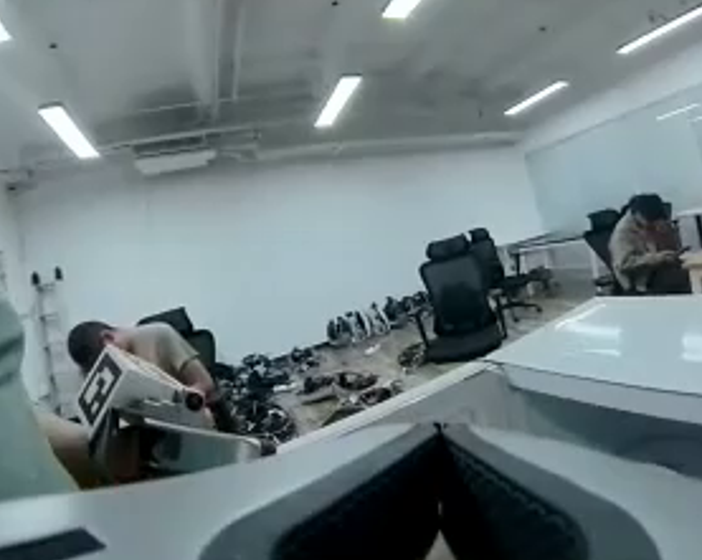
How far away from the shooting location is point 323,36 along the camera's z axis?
383.3cm

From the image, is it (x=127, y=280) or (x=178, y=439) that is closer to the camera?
(x=178, y=439)

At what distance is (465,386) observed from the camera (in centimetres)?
44.3

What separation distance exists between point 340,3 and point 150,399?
4053mm

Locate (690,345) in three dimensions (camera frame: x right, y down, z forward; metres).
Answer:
(0.330, 0.075, 0.286)

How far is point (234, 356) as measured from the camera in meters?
5.132

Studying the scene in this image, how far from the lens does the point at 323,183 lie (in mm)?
5539

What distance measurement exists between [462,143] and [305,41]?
3274 millimetres

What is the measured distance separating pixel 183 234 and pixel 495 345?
429.2 cm

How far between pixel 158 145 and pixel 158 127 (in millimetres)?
222

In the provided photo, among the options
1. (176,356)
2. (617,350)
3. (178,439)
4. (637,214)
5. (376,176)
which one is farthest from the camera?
(376,176)

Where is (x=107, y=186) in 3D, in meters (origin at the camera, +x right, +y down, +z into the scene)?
(-3.283, -1.166, 4.852)

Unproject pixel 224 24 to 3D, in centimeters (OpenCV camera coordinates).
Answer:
(-123.3, -223.0, 305.6)

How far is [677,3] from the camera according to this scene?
311.6 centimetres

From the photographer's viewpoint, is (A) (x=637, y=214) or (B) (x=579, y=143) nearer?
(A) (x=637, y=214)

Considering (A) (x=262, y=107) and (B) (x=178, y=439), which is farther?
(A) (x=262, y=107)

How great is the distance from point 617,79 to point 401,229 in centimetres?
398.2

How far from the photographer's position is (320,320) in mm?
5435

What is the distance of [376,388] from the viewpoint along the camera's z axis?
10.136 ft

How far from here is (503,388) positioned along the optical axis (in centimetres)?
46.0

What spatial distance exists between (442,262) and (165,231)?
3.866 metres

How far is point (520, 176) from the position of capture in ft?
20.705

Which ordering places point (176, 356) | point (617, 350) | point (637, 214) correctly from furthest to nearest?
1. point (637, 214)
2. point (176, 356)
3. point (617, 350)
